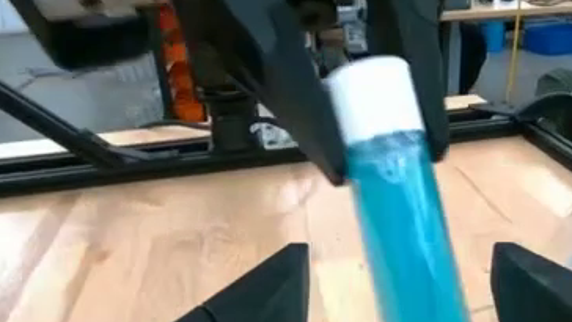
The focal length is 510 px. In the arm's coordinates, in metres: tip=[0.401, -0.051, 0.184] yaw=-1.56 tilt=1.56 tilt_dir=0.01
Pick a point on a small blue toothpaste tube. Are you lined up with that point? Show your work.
Small blue toothpaste tube: pixel (414, 281)
Going straight down, the gripper lands at: (400, 291)
Error right in the image: about 0.003 m
Error up in the image: about 0.001 m
Image right, in the arm's axes = (cos(yaw), sin(yaw)) = (cos(-1.56), sin(-1.56)) = (0.011, -1.000)
Image up, in the arm's axes = (-sin(yaw), cos(yaw)) = (1.000, 0.011)
Move = error right * image right + error up * image up = 0.003 * (0.011, -1.000) + 0.001 * (1.000, 0.011) = (0.001, -0.003) m
New position = tip + move = (0.401, -0.051) + (0.001, -0.003) = (0.402, -0.054) m
Distance to move = sqrt(0.001^2 + (-0.003)^2) = 0.003 m
Lined up (within 0.02 m)? 0.003 < 0.02, so yes
